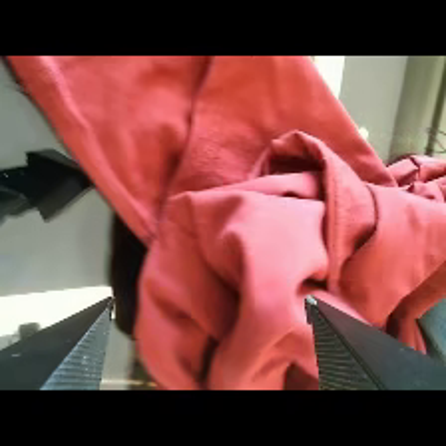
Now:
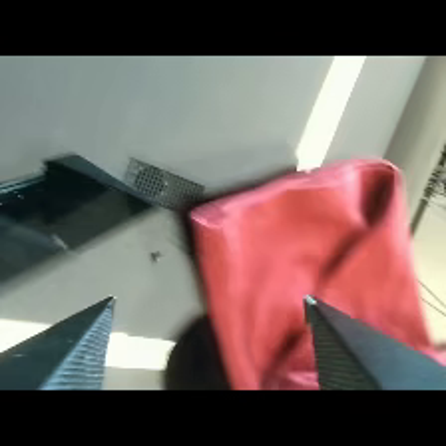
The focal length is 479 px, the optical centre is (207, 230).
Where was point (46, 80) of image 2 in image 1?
out of view
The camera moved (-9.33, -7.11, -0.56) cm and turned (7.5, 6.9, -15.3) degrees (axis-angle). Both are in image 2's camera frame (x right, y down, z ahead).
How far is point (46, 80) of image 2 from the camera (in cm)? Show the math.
In image 1: out of view, so can't triangulate
Depth ≈ 18.2 cm
